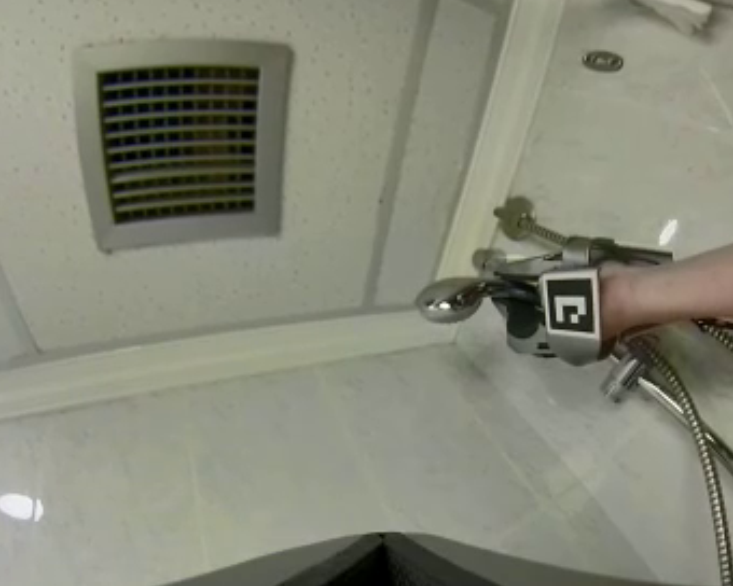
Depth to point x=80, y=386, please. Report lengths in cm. approximately 41.7 centimeters
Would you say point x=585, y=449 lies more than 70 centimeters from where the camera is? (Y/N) N
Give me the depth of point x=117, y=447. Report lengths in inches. approximately 14.4 inches
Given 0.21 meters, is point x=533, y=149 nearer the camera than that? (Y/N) N
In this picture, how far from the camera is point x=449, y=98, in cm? approximately 50.4 centimeters
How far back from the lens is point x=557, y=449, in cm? approximately 47.1 centimeters
